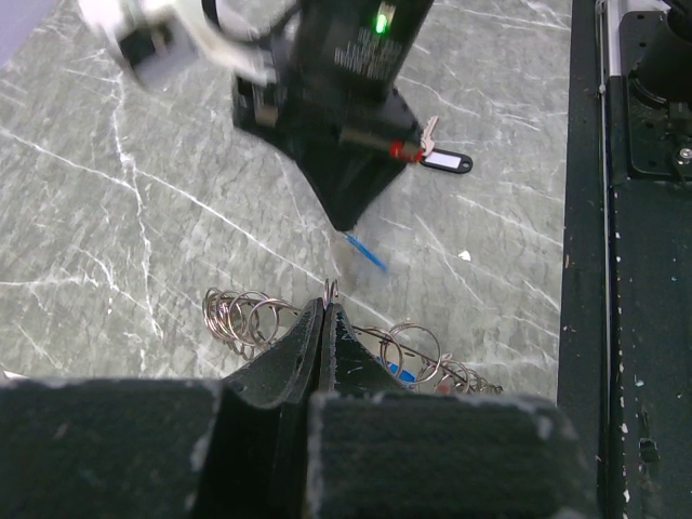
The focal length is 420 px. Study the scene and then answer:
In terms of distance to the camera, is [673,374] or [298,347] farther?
[673,374]

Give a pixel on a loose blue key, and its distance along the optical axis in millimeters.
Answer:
(368, 254), 350 millimeters

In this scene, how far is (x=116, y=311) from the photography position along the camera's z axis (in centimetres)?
36.5

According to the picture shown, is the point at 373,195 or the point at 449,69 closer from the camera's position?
the point at 373,195

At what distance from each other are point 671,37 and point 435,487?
0.429 m

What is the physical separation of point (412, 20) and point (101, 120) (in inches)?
17.07

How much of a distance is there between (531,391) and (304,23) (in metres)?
0.262

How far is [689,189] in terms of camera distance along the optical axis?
1.074 feet

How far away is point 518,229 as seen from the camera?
0.339 meters

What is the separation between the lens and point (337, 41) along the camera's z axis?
0.189 metres

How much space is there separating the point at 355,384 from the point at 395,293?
0.838ft

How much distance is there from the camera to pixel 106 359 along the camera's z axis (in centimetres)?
34.5

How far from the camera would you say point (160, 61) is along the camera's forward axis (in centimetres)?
18.9

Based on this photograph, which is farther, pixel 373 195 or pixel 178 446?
pixel 373 195

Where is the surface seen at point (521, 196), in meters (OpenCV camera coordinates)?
(0.148, -0.055, 0.353)

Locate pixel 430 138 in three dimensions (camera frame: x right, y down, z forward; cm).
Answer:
(8.0, -11.4, 39.2)

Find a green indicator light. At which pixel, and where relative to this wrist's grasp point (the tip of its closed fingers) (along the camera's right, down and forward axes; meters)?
(381, 20), offset (0.022, -0.123, 0.033)

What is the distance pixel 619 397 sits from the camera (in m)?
0.275

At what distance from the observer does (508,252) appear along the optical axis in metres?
0.332

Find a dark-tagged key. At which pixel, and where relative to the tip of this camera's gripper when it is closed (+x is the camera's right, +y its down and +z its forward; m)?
(446, 161), offset (0.096, -0.107, 0.228)
